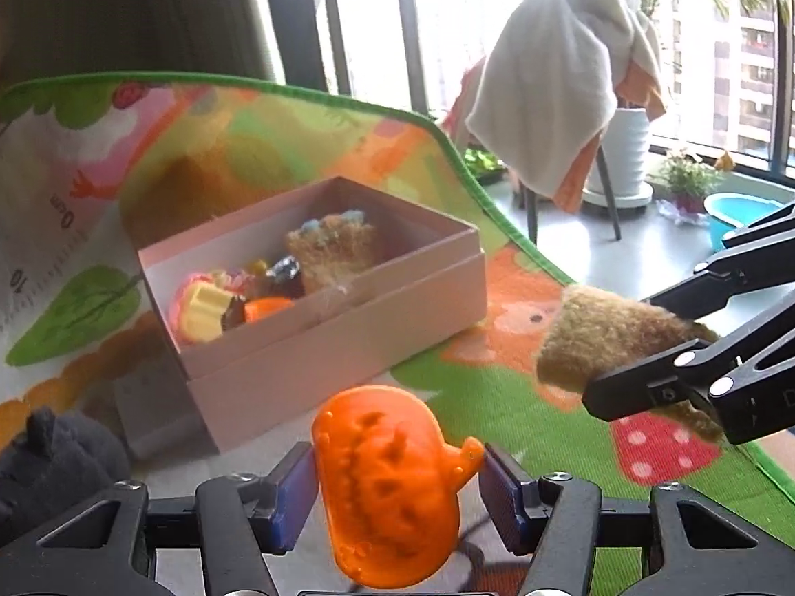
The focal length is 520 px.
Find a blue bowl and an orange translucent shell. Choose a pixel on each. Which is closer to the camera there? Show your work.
Blue bowl: pixel (729, 211), depth ≈ 143.6 cm
Orange translucent shell: pixel (392, 478), depth ≈ 12.3 cm
Comparison: 12.3 < 143.6
Closer: orange translucent shell
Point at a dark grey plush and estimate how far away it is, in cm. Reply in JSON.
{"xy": [67, 457], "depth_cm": 19.4}
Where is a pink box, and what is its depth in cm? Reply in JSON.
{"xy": [270, 369], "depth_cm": 26.8}
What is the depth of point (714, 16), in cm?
144.8
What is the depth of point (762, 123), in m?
1.547
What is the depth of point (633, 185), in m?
1.749
